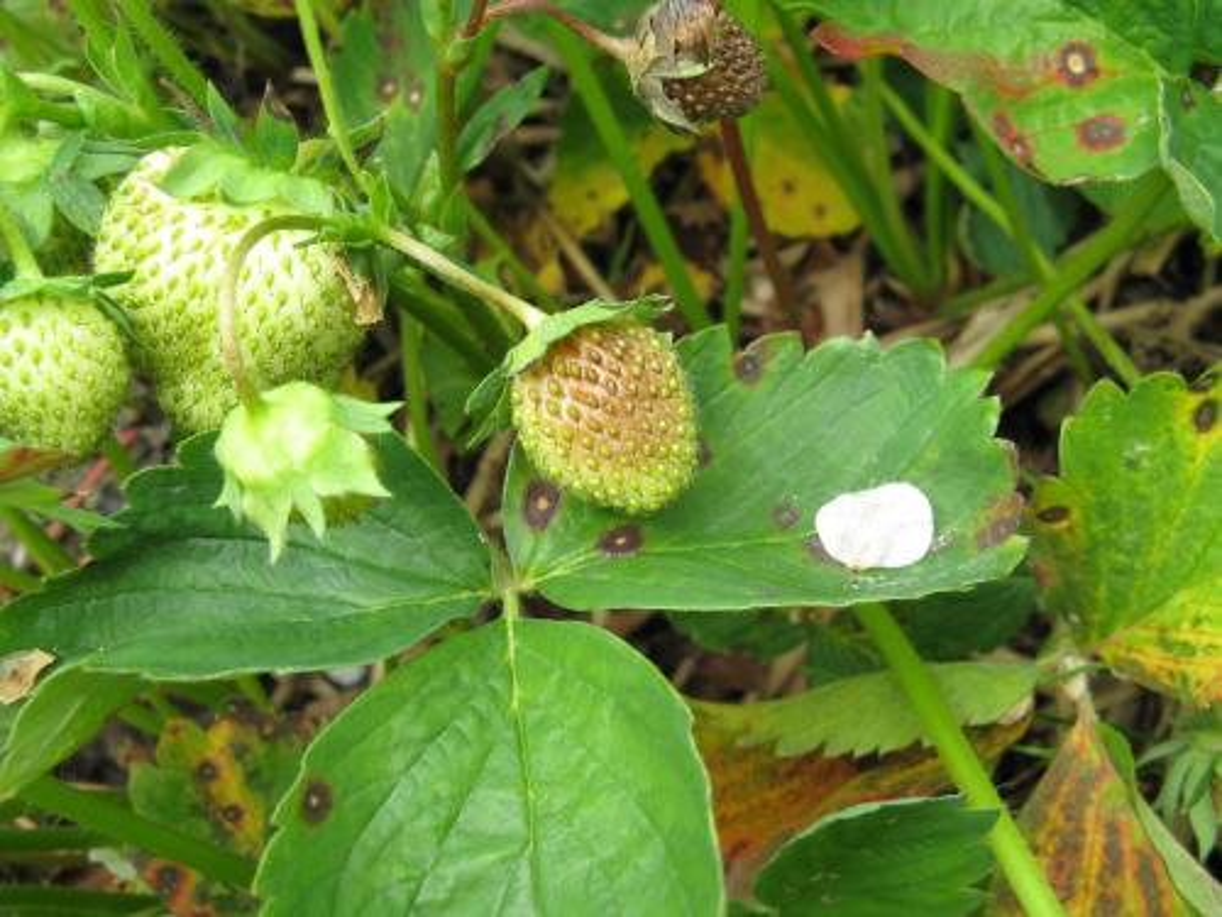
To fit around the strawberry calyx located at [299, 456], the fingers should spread 2.2 centimetres.
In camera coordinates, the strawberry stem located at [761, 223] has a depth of 35.3 centimetres.
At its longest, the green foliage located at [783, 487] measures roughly 6.0 centimetres.
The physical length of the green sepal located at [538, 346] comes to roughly 2.6 centimetres.
